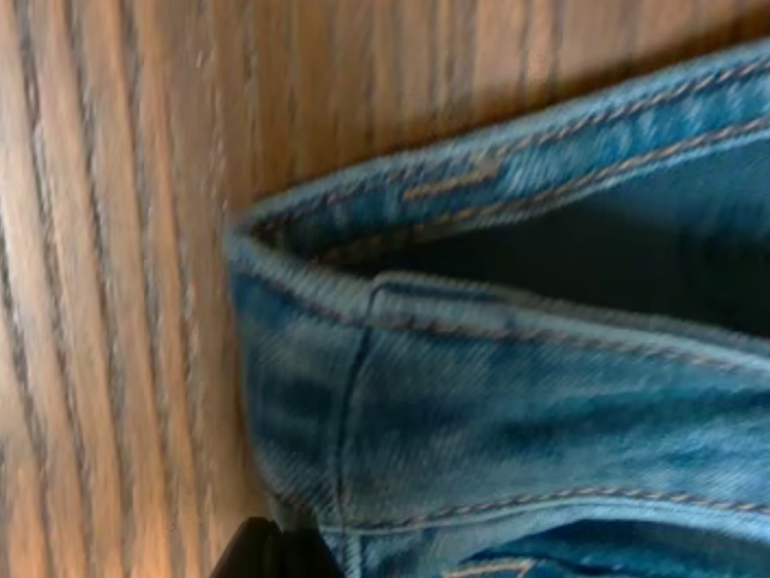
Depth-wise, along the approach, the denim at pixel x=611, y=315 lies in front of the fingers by 0.4in.
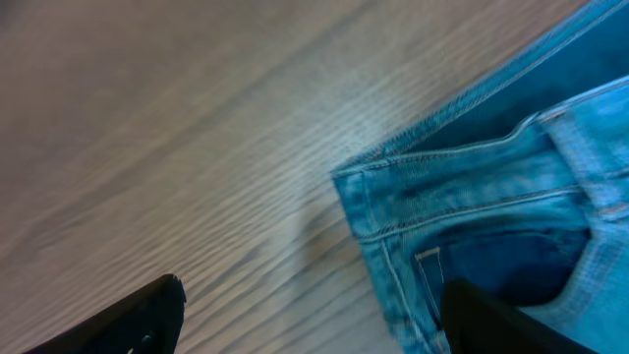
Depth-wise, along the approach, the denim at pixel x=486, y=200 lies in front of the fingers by 2.3in.
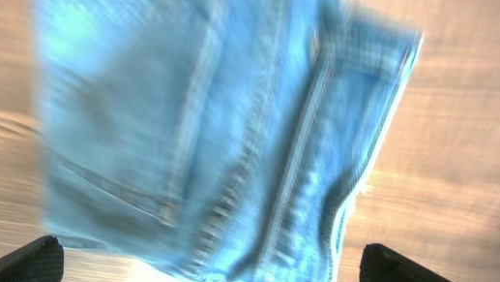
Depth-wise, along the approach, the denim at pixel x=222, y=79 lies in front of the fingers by 7.1in.
